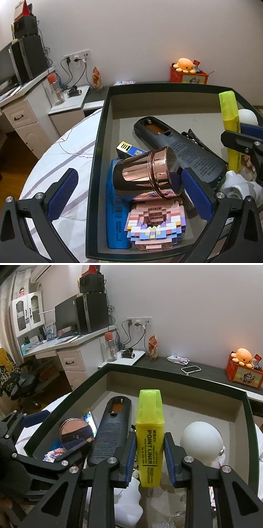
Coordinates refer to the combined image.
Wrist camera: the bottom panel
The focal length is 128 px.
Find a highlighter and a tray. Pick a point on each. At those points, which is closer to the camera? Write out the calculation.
Highlighter: at (149, 438), depth ≈ 10.1 cm
Tray: at (249, 407), depth ≈ 14.9 cm
Compare the depths: 10.1 < 14.9
Closer: highlighter
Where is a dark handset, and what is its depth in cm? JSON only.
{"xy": [112, 428], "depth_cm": 16.2}
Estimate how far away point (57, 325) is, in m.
1.029
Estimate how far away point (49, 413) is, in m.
0.164
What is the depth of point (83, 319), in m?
0.766
